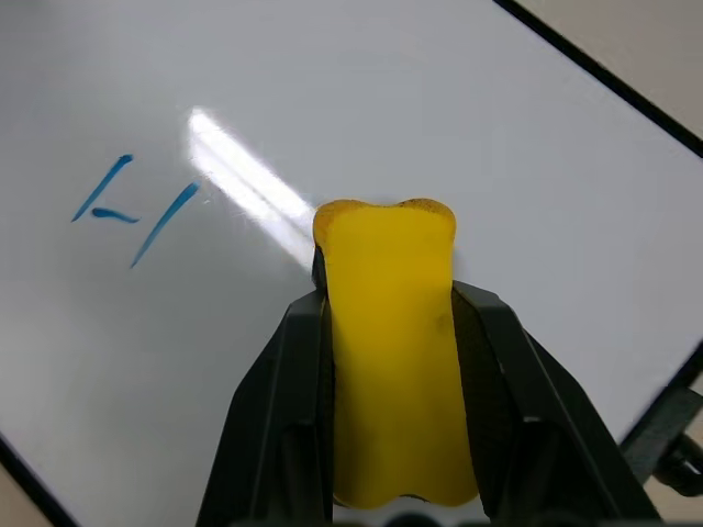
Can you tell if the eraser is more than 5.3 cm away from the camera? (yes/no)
yes
